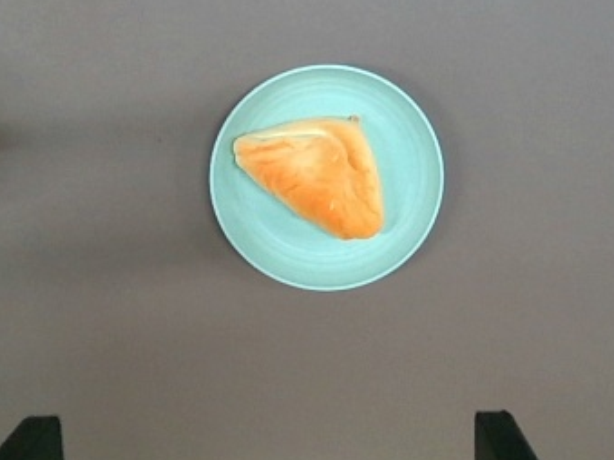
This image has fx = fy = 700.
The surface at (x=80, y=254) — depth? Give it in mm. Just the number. 641
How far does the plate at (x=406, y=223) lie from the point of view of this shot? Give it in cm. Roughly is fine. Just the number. 62
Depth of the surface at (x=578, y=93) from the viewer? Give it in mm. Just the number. 588
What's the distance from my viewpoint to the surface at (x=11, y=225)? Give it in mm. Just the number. 634
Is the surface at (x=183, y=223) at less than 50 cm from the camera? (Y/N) N
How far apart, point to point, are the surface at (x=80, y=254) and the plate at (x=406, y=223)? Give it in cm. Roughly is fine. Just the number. 30
